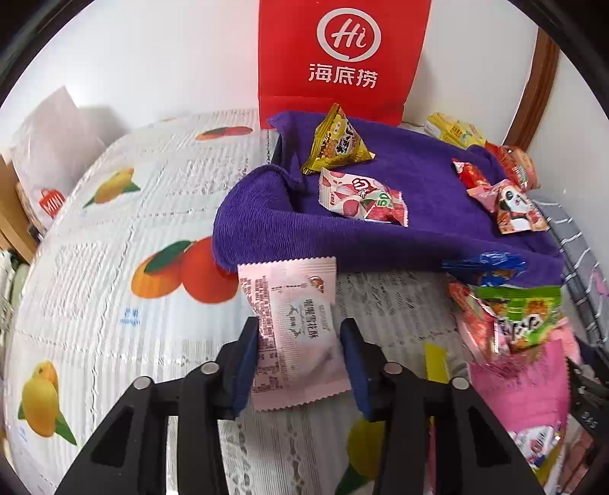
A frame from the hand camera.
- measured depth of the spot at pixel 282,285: 12 centimetres
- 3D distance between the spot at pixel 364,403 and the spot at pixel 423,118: 55 centimetres
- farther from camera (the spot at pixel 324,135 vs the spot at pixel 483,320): the spot at pixel 324,135
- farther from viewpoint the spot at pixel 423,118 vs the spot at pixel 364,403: the spot at pixel 423,118
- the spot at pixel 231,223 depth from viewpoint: 13 centimetres
